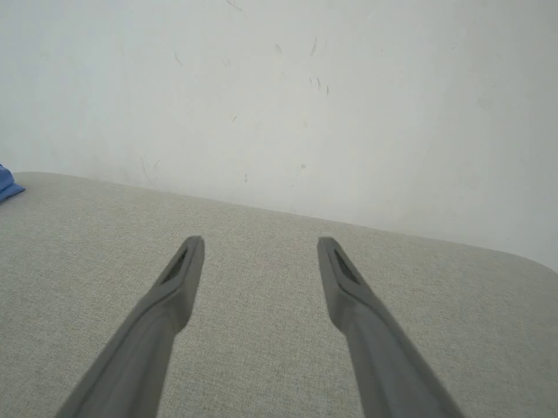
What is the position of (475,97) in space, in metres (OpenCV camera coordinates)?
(0.328, -0.187, 0.490)

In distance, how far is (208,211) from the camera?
18.55 inches

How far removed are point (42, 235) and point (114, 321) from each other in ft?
0.66

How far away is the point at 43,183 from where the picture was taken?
521 mm

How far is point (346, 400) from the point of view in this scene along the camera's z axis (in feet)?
0.74

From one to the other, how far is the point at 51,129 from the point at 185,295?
0.86 m

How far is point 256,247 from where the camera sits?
38.5cm

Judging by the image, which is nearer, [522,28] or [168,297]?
[168,297]

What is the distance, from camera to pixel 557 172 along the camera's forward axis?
516 millimetres

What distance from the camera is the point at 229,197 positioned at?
68.4cm

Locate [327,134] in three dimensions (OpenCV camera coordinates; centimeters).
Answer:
(9.4, -14.6, 56.8)

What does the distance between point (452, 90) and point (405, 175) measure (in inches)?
6.47

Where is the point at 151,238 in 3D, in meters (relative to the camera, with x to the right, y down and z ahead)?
(-0.171, 0.040, 0.377)

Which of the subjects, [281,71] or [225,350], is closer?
[225,350]

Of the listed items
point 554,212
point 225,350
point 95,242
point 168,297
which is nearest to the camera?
point 168,297

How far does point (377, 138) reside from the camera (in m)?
0.55

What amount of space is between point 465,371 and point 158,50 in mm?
685

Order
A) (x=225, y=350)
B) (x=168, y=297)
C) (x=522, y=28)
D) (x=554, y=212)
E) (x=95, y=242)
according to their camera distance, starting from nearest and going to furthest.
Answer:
(x=168, y=297) → (x=225, y=350) → (x=95, y=242) → (x=522, y=28) → (x=554, y=212)

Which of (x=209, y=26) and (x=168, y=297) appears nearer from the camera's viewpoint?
(x=168, y=297)

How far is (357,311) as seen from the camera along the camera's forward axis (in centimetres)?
7.6

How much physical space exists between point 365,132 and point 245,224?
0.965ft

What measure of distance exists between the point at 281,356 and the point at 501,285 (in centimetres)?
32.5

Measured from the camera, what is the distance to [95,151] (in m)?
0.70
